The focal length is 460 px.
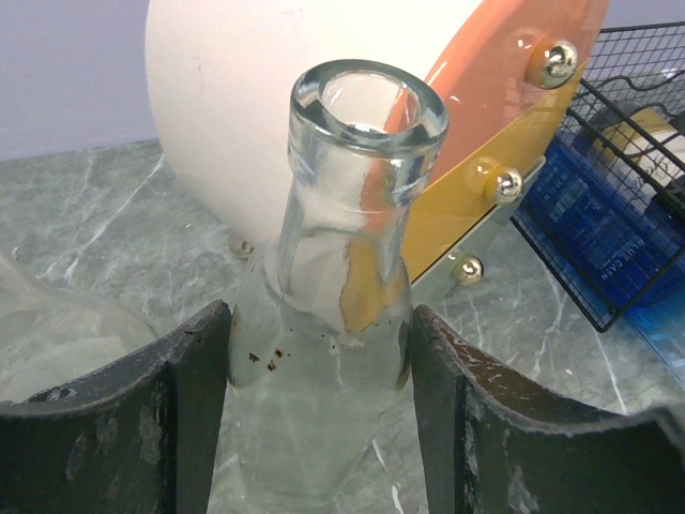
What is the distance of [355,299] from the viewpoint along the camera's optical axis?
119 mm

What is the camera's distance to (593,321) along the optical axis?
0.376 meters

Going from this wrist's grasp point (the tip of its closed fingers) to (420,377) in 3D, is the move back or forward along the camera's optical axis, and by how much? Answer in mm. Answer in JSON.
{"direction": "back", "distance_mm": 27}

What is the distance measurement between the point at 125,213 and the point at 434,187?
0.307m

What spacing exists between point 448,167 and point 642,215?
0.216 metres

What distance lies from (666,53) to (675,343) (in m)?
0.267

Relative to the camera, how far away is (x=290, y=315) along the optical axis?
0.121 meters

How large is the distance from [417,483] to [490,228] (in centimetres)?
18.2

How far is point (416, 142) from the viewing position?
91 mm

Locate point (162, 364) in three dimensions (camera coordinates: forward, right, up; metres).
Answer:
(0.092, -0.036, -0.021)

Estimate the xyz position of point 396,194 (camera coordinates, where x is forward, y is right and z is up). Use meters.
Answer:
(0.098, 0.011, 0.013)

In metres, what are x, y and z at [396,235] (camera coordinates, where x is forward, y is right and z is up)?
(0.110, 0.013, 0.005)

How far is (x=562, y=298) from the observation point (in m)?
0.391

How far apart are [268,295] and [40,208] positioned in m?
0.377

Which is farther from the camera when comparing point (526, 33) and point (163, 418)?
point (526, 33)

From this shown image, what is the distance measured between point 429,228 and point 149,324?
22.2 cm

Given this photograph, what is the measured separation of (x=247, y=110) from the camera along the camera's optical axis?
0.700ft

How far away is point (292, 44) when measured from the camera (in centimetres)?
19.3

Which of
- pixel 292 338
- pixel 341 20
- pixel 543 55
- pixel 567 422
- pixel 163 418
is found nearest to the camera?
pixel 567 422

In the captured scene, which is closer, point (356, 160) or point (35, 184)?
point (356, 160)

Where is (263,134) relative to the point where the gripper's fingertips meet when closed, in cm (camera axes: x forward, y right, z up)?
(6.1, -3.0, 7.4)

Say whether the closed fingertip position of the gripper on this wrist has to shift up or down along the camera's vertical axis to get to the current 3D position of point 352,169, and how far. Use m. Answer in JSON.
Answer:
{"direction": "up", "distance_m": 0.035}

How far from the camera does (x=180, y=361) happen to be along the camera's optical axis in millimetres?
94

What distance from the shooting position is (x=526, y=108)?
0.244 m

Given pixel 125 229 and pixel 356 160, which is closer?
pixel 356 160

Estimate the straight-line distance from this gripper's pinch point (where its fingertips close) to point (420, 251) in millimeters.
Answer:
112

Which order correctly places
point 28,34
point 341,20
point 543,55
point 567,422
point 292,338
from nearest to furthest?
1. point 567,422
2. point 292,338
3. point 341,20
4. point 543,55
5. point 28,34
